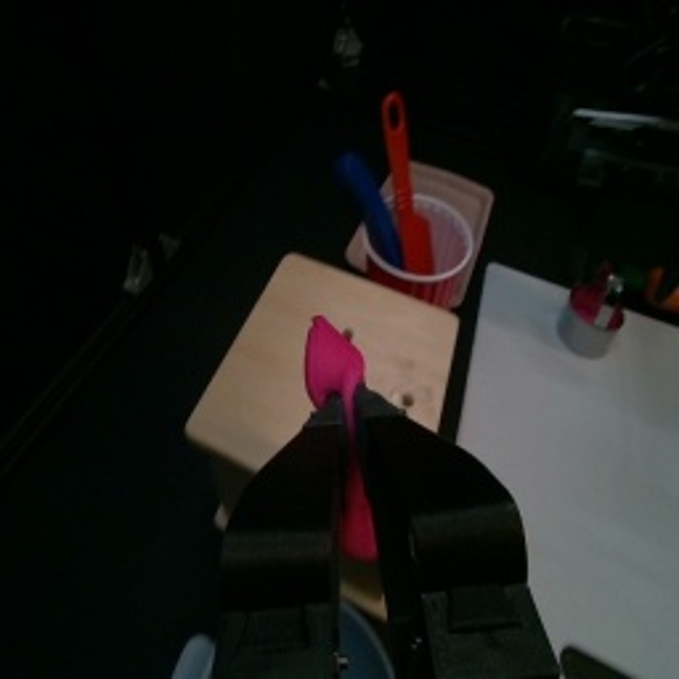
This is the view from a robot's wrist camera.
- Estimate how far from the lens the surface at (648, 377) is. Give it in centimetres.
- 45.0 centimetres
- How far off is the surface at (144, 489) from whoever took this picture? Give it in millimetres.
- 394 millimetres
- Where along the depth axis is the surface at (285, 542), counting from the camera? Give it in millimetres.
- 71 millimetres
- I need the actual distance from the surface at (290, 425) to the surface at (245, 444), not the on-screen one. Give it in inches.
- 1.3 inches
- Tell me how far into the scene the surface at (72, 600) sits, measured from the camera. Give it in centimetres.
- 34.1 centimetres
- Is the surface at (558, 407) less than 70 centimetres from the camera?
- Yes
